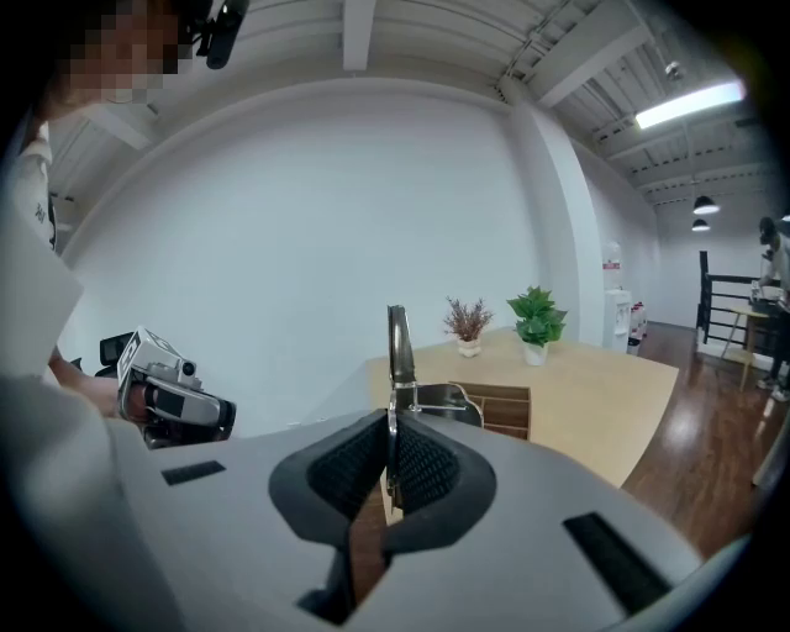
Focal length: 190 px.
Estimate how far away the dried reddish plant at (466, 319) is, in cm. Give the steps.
True size: about 19.6 cm
Edge pixels: (446, 318), (489, 321)
Apparent size = sqrt((489 - 446)^2 + (321 - 318)^2) = 43 px
Depth = focal length * true size / apparent size = 190 * 19.6 / 43 = 86.6 cm
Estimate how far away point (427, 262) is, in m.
1.021
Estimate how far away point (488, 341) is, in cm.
96.4
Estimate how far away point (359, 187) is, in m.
0.905
